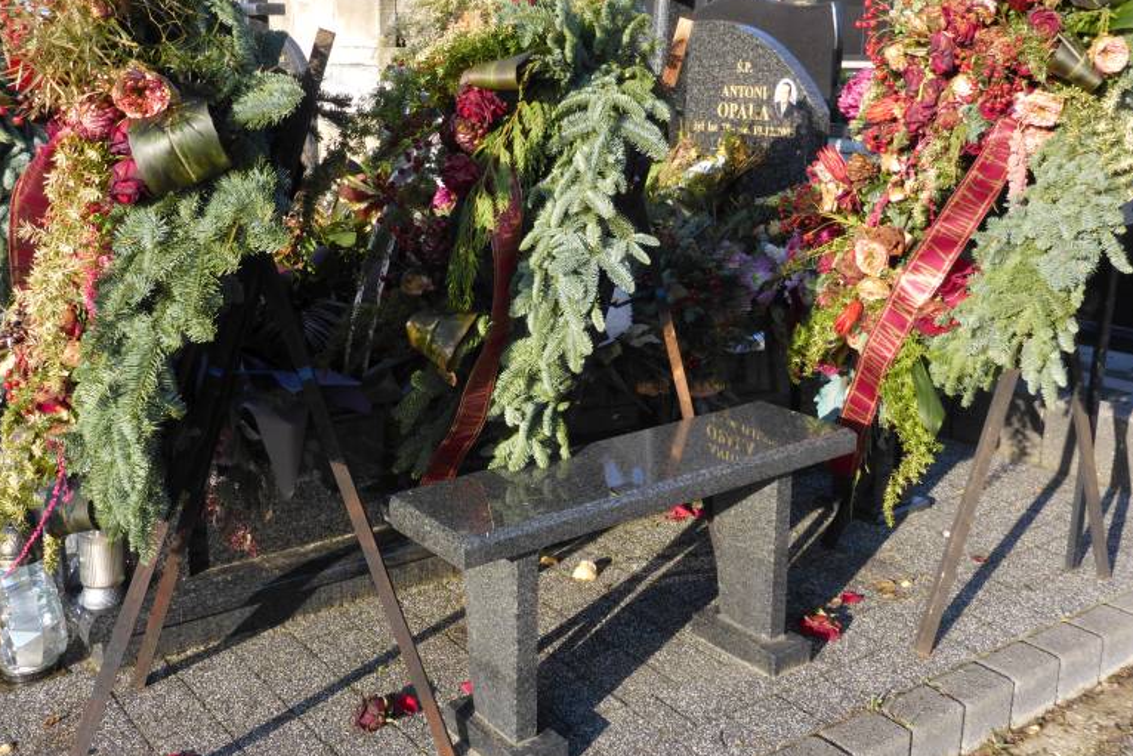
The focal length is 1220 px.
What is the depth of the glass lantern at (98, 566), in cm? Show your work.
Edge pixels: (99, 530), (99, 613)
Actual size ≈ 17.6 cm
Size in the image = 613 - 530 = 83 px
Depth = focal length × actual size / size in the image = 1220 × 17.6 / 83 = 258.7 cm
